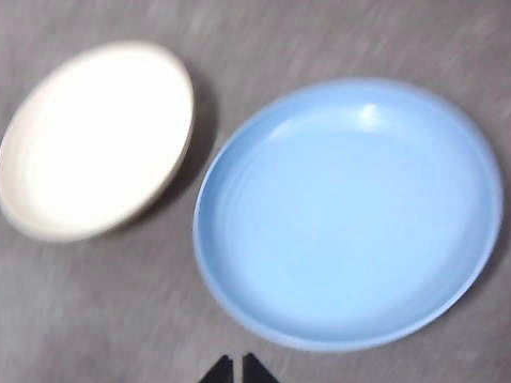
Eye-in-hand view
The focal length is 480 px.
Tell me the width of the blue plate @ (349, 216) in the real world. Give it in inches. 7.8 in
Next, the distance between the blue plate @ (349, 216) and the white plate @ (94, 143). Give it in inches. The distance is about 9.9 in.
